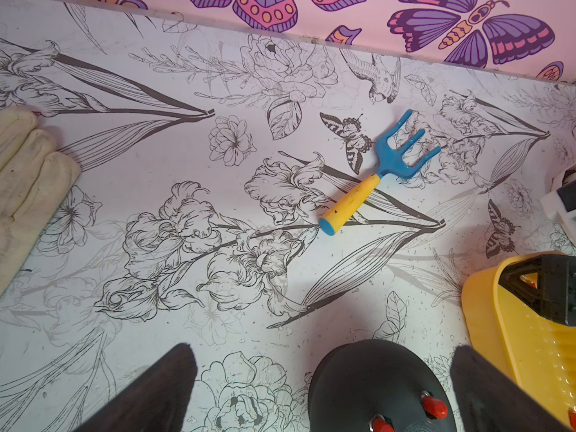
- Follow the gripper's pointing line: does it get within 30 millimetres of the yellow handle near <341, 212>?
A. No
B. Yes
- A
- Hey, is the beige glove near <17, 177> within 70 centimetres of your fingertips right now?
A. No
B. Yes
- B
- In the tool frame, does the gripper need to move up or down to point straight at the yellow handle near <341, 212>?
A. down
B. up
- A
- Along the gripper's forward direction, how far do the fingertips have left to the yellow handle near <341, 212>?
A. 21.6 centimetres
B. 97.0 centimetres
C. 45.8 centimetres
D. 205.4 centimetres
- A
